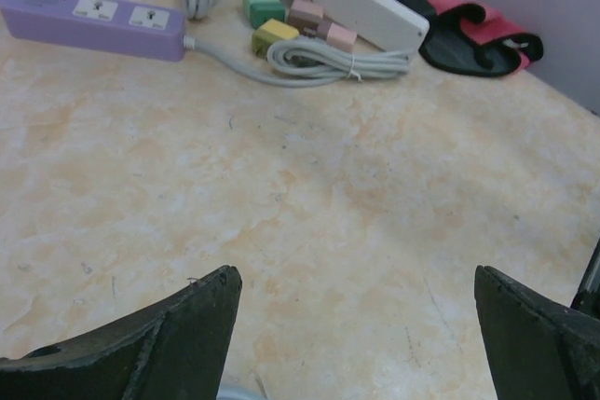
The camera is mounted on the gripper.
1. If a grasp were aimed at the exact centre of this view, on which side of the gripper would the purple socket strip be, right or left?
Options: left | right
left
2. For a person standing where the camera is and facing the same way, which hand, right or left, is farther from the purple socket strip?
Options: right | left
right
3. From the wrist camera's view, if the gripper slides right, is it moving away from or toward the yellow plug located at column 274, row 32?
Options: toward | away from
away from
